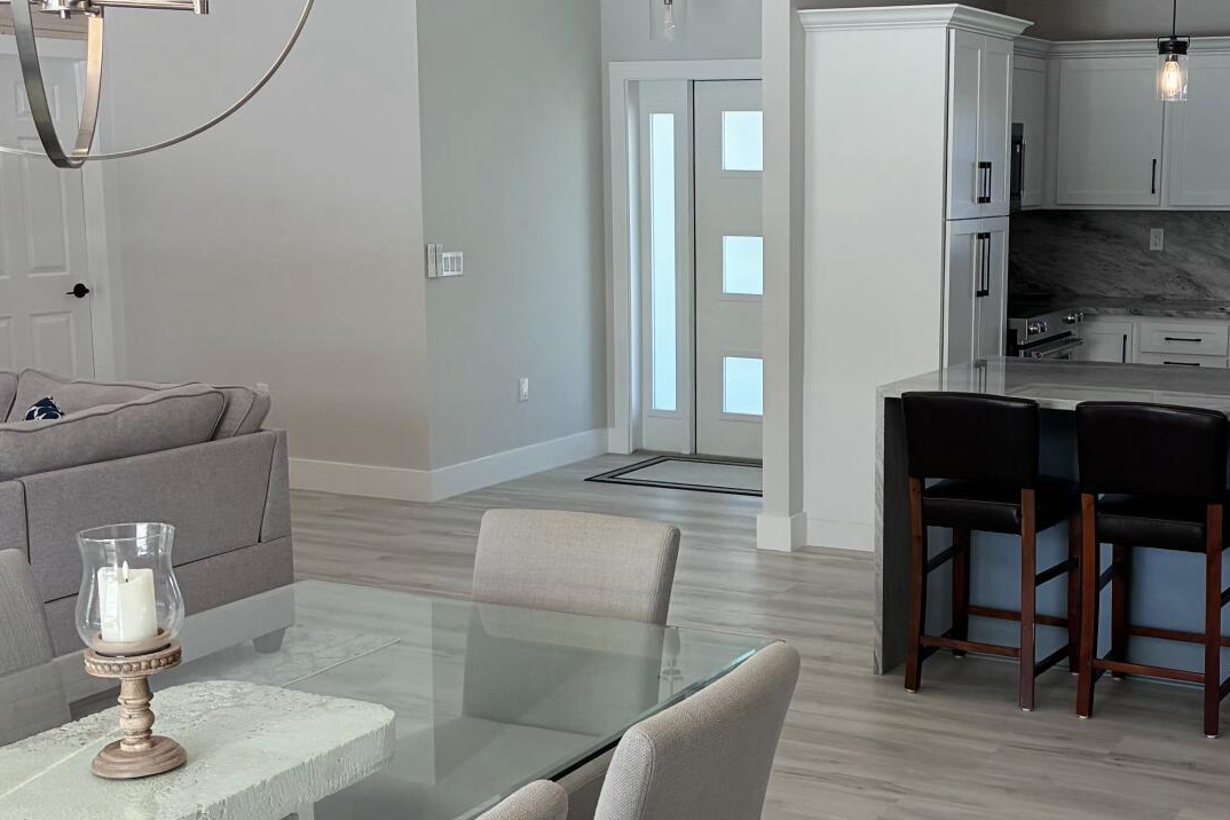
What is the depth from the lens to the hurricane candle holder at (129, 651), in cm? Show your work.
Edge pixels: (129, 523), (132, 778)
True size parallel to the image plane ~ 35.1 cm
Size in pixels = sqrt((132 - 129)**2 + (778 - 523)**2) = 255 px
Focal length ~ 1720 px
Depth = focal length * true size / size in pixels = 1720 * 35.1 / 255 = 236.8 cm
